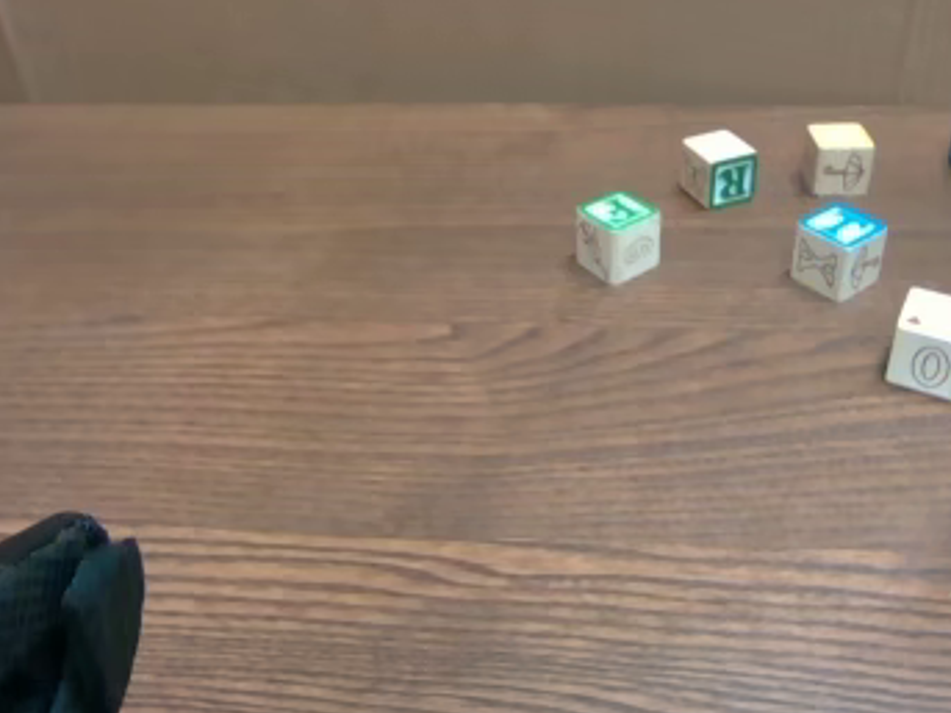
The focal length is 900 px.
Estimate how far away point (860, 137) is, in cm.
47.9
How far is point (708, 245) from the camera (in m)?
0.456
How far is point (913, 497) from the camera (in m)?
0.309
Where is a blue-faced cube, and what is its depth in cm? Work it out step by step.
Pixel: (841, 234)
Edge pixels: (831, 297), (845, 209)
Span in pixels = √((845 - 831)² + (297 - 209)²) = 89 px
True span ≈ 4.0 cm
Depth = focal length × true span / span in pixels = 900 × 4.0 / 89 = 40.4 cm
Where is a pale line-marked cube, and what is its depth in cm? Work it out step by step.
Pixel: (941, 328)
Edge pixels: (924, 393), (948, 296)
Span in pixels = √((948 - 924)² + (393 - 296)²) = 100 px
True span ≈ 3.9 cm
Depth = focal length × true span / span in pixels = 900 × 3.9 / 100 = 35.1 cm
